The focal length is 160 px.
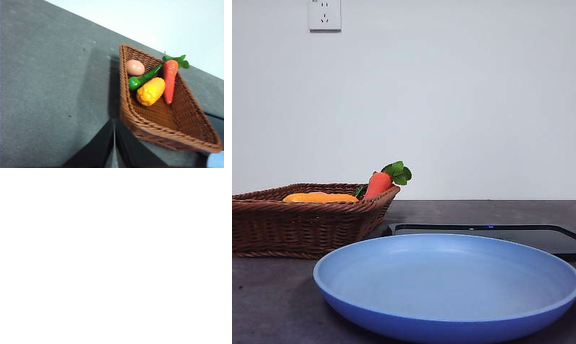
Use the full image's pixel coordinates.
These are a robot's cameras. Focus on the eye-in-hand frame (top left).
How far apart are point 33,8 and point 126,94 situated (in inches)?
18.83

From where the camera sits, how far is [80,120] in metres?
0.268

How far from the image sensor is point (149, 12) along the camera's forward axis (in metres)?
0.687

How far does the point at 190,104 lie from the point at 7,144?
1.161 feet

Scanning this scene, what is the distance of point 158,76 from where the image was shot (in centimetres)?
49.1

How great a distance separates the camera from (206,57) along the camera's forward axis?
834mm

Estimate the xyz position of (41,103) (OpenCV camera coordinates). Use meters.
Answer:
(-0.119, 0.031, 0.260)

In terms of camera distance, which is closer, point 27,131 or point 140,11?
point 27,131

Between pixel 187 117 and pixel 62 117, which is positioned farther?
pixel 187 117

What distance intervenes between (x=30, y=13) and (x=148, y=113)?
1.528 feet

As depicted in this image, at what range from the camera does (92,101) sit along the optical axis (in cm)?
31.5

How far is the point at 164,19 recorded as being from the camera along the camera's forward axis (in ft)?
2.323

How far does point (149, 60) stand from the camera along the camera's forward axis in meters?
0.485

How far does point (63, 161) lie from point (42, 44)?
0.963ft

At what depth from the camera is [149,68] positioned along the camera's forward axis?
19.40 inches

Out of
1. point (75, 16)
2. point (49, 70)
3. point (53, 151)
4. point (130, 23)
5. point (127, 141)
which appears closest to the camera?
point (127, 141)

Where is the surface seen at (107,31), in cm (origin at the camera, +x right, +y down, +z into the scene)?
(-2.9, -23.0, 69.3)
